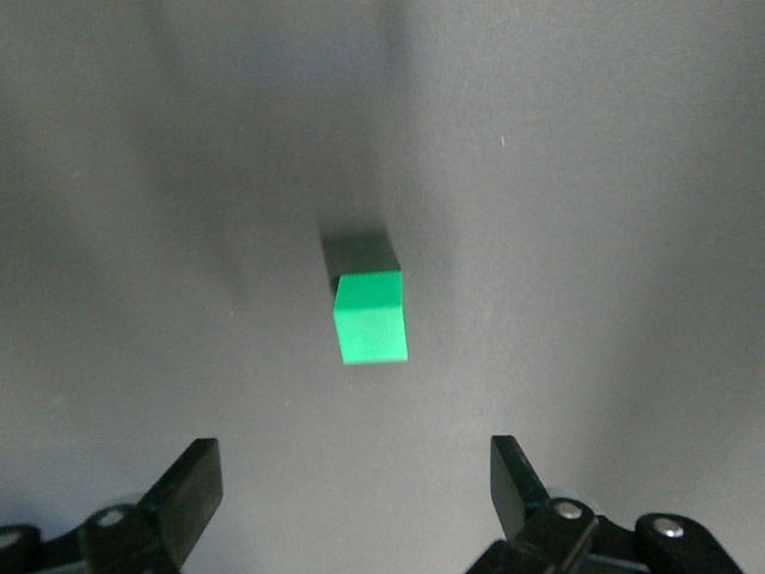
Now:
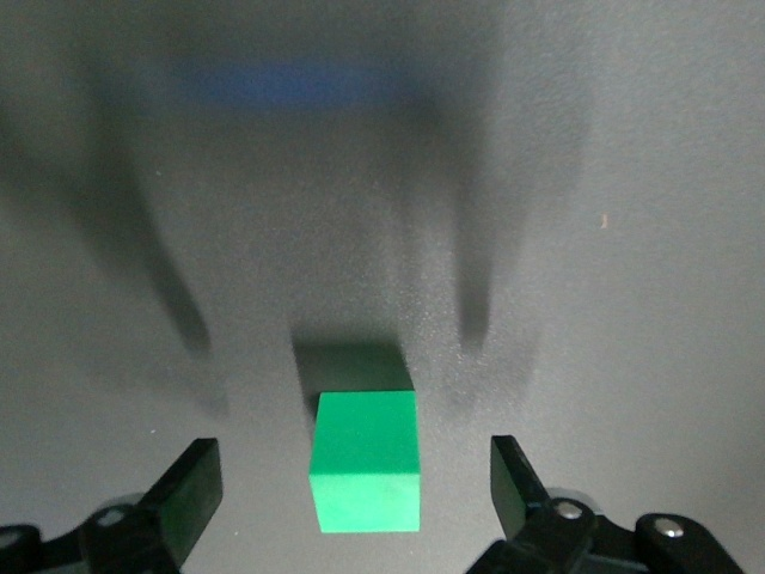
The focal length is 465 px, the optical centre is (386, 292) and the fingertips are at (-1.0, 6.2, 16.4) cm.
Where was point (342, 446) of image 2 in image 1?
[354, 298]
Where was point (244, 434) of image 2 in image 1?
[287, 308]
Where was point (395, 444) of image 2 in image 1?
[387, 296]
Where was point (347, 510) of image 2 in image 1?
[359, 339]
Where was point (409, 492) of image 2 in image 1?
[397, 323]
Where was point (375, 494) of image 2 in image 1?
[377, 326]
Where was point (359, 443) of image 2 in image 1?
[365, 296]
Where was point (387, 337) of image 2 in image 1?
[380, 229]
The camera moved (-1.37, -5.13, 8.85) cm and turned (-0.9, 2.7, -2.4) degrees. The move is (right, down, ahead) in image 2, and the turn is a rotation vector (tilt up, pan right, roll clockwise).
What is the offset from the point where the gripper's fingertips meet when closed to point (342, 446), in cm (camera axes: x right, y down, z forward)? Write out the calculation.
In image 1: (354, 298)
Lens distortion: small
Without the rotation = (354, 298) rotated by (0.9, -2.7, 2.4) degrees = (332, 289)
Parallax in y = 289 - 446 = -157 px
Pixels from centre = 289 - 292 = -3 px
Depth = (focal length · move down - pixels from centre · move ahead) / parallax = (465 · (-5.13) - (-3) · 8.85) / (-157) = (-2385.45 - (-26.55)) / (-157) = -2358.9 / (-157) = 15.0 cm
Right of the camera = (x - centre x) · depth / focal length = (342 - 386) · 15.0 / 465 = -1.4 cm
Down from the camera = (y - centre y) · depth / focal length = (446 - 292) · 15.0 / 465 = 5.0 cm
Offset = (right, down, depth) - fingertips = (-1.4, 5.0, 15.0) - (-1.0, 6.2, 16.4) = (-0.4, -1.2, -1.4) cm
Between the fingers? maybe
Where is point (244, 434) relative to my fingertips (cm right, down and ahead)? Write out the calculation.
In image 1: (287, 308)
Lens distortion: small
Without the rotation = (287, 308) rotated by (0.9, -2.7, 2.4) degrees = (263, 296)
Parallax in y = 296 - 434 = -138 px
Pixels from centre = 296 - 292 = 4 px
Depth = (focal length · move down - pixels from centre · move ahead) / parallax = (465 · (-5.13) - 4 · 8.85) / (-138) = (-2385.45 - 35.4) / (-138) = -2420.85 / (-138) = 17.5 cm
Right of the camera = (x - centre x) · depth / focal length = (244 - 386) · 17.5 / 465 = -5.3 cm
Down from the camera = (y - centre y) · depth / focal length = (434 - 292) · 17.5 / 465 = 5.3 cm
Offset = (right, down, depth) - fingertips = (-5.3, 5.3, 17.5) - (-1.0, 6.2, 16.4) = (-4.3, -0.9, 1.1) cm
Between the fingers? maybe
